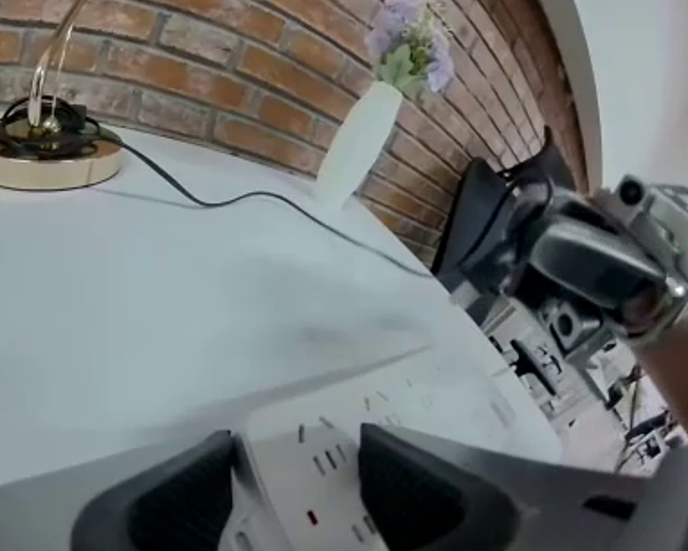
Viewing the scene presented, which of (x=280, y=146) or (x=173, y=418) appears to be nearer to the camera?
(x=173, y=418)

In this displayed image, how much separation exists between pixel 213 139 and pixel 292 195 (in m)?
0.174

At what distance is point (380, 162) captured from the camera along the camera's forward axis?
0.625 m

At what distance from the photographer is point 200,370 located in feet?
0.401

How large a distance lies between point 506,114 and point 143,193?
92.8cm

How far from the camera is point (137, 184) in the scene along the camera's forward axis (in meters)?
0.220

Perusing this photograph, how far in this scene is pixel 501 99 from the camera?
0.663m

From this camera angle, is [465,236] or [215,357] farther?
[465,236]

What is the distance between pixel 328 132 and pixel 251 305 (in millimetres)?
448

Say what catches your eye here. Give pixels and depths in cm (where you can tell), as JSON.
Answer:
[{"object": "vase", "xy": [364, 141], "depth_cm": 40.3}, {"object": "strip", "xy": [330, 530]}]

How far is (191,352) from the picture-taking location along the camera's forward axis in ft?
0.417

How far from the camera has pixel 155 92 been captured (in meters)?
0.310

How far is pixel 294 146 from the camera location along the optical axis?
1.614ft

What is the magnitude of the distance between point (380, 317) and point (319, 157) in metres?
0.401

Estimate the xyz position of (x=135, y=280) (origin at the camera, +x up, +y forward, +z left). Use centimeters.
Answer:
(-0.1, 13.9, 12.9)

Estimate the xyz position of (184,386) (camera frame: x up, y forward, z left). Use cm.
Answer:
(-5.4, 11.1, 7.6)

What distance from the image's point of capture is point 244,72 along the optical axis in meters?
0.362

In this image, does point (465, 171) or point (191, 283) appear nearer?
point (191, 283)
